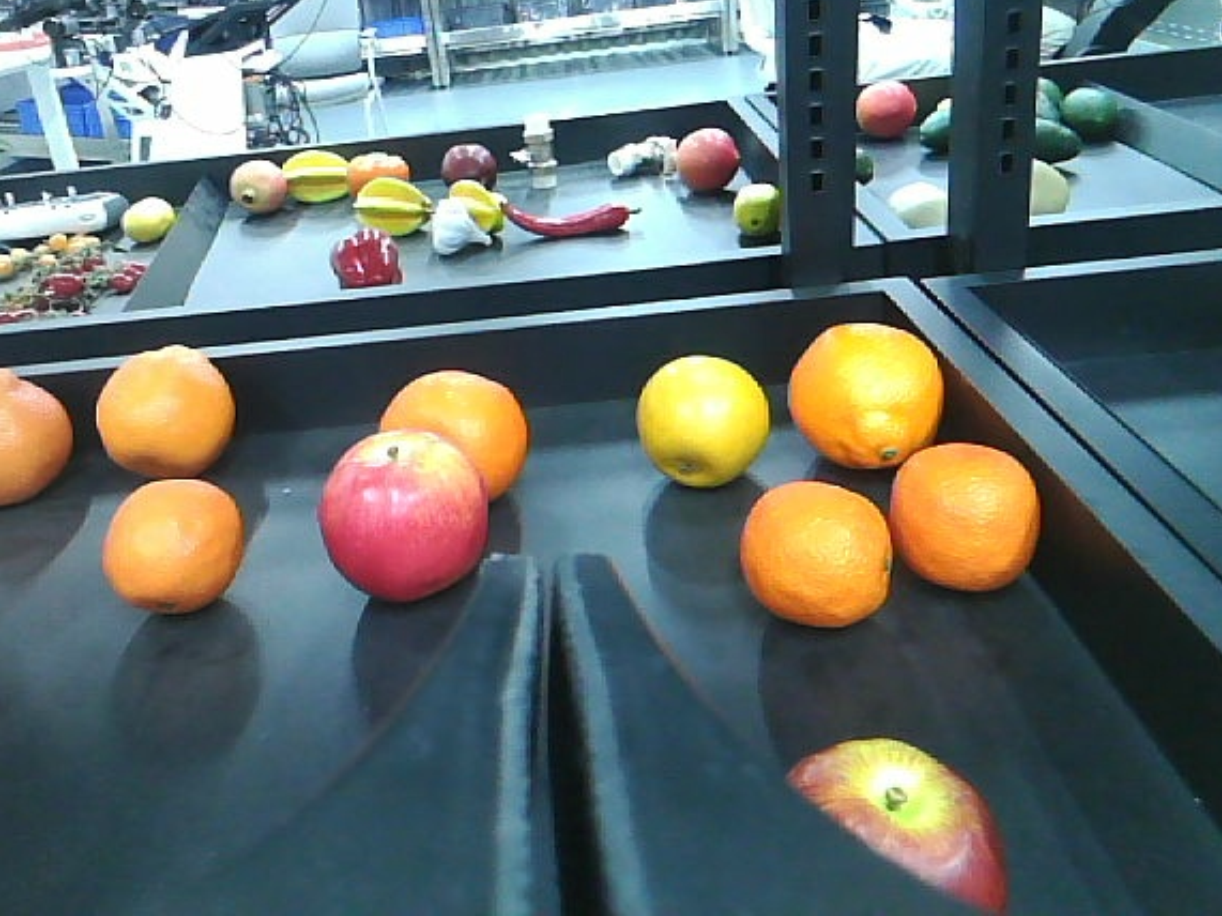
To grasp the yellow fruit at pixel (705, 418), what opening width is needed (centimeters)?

8.5 cm

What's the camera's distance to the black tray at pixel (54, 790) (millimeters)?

507 mm

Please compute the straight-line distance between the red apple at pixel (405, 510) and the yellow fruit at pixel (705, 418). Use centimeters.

19.8 cm

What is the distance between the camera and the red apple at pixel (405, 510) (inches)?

22.7 in

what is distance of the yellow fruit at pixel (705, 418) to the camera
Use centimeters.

65.9 cm

